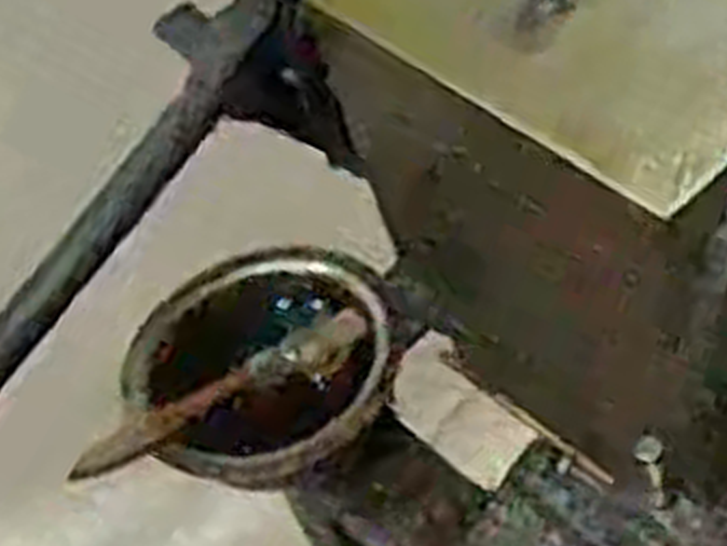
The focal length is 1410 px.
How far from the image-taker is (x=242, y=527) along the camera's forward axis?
5.093ft

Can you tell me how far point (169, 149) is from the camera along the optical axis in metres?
0.604

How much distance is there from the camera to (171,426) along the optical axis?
0.705 m

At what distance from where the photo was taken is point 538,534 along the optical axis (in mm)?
675

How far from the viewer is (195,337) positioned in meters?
0.745

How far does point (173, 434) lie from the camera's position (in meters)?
0.706

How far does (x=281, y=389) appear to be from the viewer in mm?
719

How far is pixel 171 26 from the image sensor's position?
66.3 cm

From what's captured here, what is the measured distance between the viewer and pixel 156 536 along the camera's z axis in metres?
1.523
